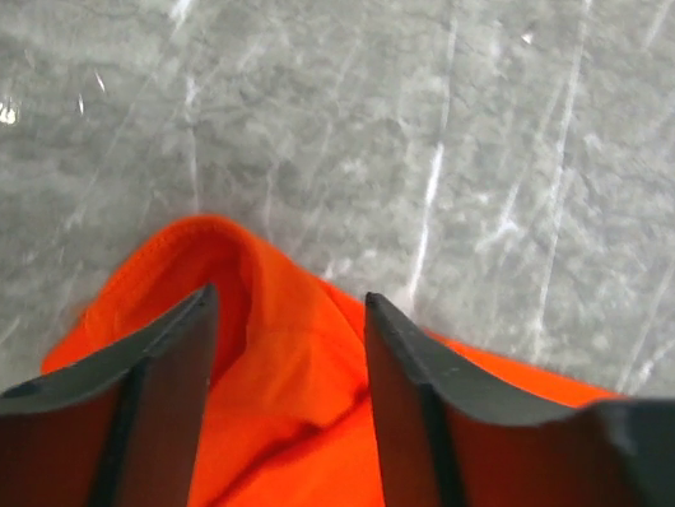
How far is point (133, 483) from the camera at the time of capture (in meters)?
0.082

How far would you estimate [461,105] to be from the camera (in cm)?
26.2

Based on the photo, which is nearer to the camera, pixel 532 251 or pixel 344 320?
pixel 344 320

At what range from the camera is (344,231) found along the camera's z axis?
240 millimetres

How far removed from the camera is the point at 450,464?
0.062m

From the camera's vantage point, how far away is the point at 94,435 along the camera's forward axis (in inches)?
2.63

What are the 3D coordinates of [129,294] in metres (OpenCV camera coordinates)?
(-0.080, 0.016, 0.188)

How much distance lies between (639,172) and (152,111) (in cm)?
33.1

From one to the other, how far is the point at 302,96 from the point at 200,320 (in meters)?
0.125

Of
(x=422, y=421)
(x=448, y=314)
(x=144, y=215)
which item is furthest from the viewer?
(x=448, y=314)

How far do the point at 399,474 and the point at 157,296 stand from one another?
0.130 m

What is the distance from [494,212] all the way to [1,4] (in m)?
0.248

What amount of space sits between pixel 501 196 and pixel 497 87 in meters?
0.061

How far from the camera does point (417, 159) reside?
254mm

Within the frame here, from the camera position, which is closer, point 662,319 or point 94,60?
point 94,60

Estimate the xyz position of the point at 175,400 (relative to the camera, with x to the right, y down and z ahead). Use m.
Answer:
(-0.035, 0.031, 0.105)

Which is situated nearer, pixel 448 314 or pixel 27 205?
pixel 27 205

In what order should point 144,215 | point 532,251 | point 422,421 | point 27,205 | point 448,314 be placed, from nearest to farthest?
point 422,421
point 27,205
point 144,215
point 448,314
point 532,251

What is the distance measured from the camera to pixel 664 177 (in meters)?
0.374

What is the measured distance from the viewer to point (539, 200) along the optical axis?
0.308 m

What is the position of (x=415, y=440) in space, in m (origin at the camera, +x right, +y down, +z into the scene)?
(0.012, 0.030, 0.081)

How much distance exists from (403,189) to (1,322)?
7.18 inches

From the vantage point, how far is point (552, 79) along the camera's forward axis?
0.963ft
